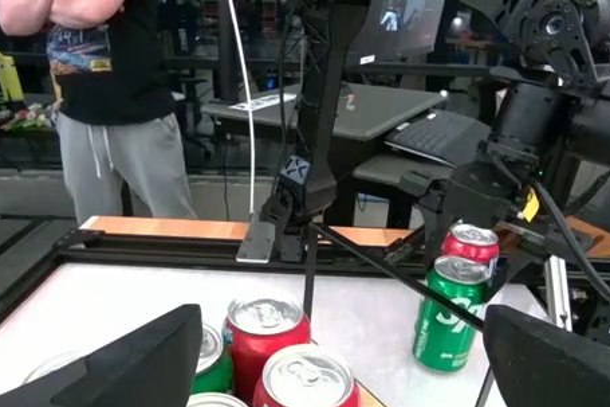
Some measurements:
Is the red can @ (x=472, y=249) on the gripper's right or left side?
right
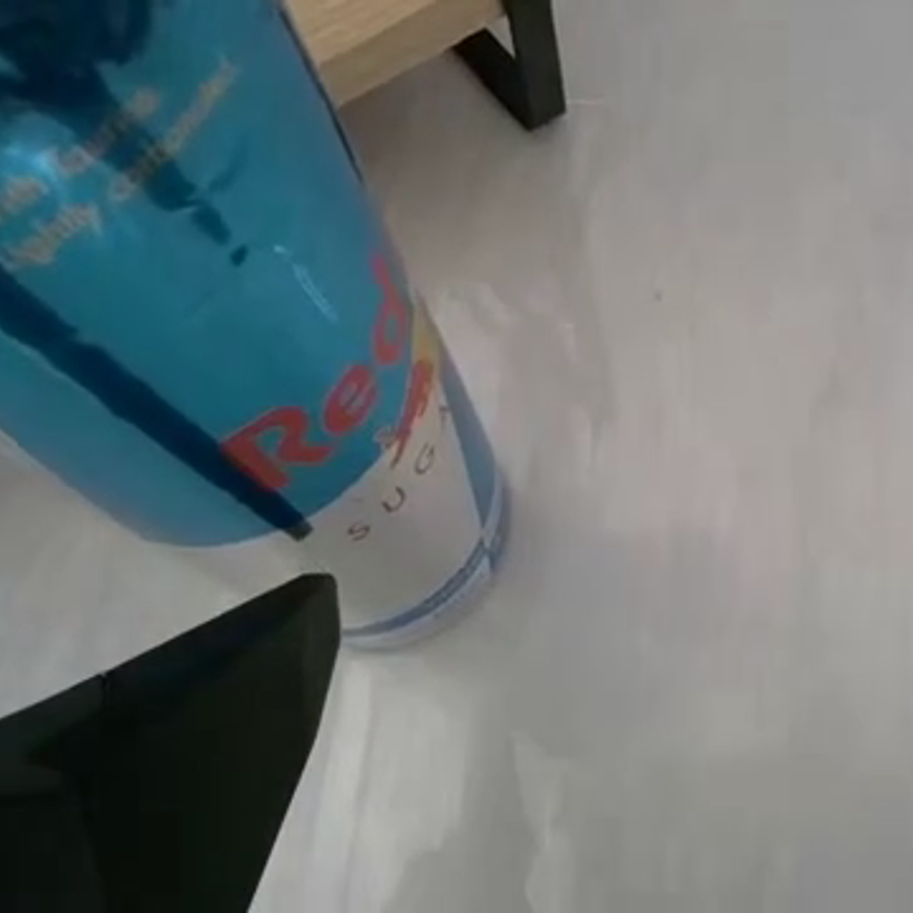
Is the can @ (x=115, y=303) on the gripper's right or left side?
left
